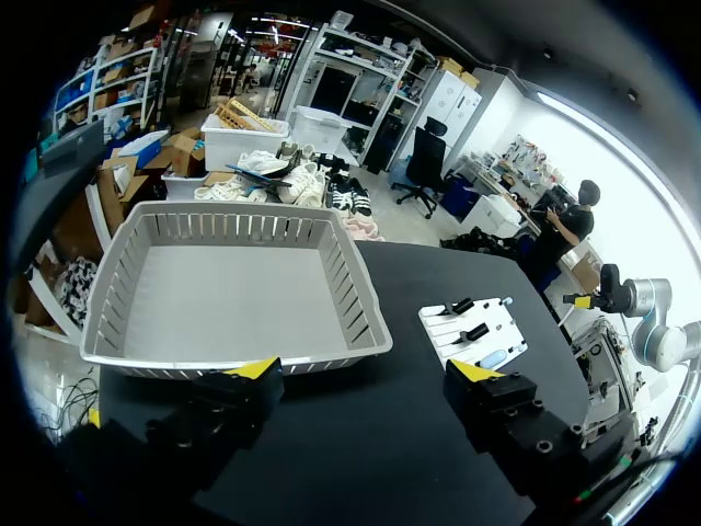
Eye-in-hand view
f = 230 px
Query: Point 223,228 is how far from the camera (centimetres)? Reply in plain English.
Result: It's roughly 30.3 cm from the lens.
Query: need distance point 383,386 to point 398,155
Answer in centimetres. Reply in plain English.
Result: Looks like 342.3 cm.
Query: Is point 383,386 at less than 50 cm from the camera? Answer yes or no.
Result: yes
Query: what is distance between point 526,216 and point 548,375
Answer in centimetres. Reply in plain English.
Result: Just about 259.0 cm.
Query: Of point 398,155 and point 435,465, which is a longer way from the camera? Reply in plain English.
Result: The more distant is point 398,155.
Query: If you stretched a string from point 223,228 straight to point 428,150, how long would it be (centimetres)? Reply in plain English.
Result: Roughly 232.0 cm in a straight line.
